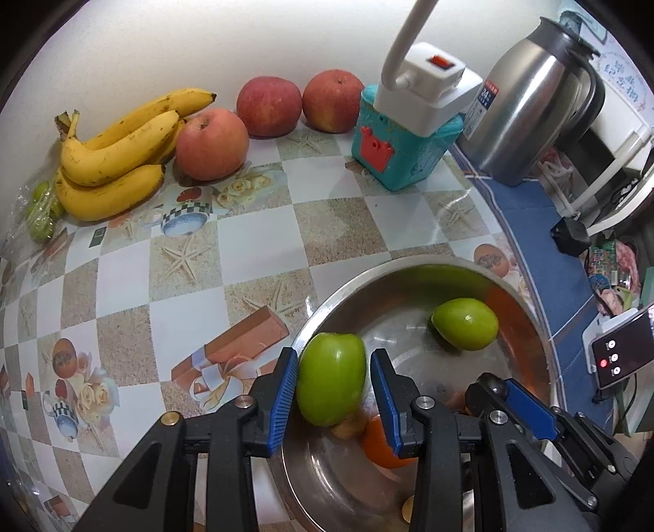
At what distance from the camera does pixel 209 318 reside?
16.7cm

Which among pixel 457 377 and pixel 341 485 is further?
pixel 457 377

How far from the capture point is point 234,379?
6.13 inches

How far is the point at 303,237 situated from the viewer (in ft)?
0.651

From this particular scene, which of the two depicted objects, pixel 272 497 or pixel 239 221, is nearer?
pixel 272 497

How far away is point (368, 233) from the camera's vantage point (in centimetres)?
20.8

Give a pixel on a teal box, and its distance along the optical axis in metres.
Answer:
(405,152), 0.182 metres

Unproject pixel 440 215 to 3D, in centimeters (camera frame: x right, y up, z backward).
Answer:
(11.0, 7.2, -22.9)

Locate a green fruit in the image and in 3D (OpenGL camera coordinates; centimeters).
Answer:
(466, 323), at (9.6, -2.6, -15.9)

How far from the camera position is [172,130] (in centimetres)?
17.0

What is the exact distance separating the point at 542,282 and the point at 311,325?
0.277m

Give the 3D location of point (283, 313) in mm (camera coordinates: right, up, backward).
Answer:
(-34, -18, -176)

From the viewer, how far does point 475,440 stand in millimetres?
61

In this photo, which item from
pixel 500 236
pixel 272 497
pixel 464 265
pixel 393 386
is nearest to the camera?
pixel 393 386

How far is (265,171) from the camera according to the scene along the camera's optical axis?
0.725ft

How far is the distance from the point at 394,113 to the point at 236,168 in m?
0.151

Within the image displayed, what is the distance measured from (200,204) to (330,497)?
258mm

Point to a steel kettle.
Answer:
[531,107]

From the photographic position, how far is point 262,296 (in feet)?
0.585

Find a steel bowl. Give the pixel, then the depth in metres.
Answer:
(409, 262), 0.166 metres

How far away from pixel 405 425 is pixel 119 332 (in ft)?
0.701
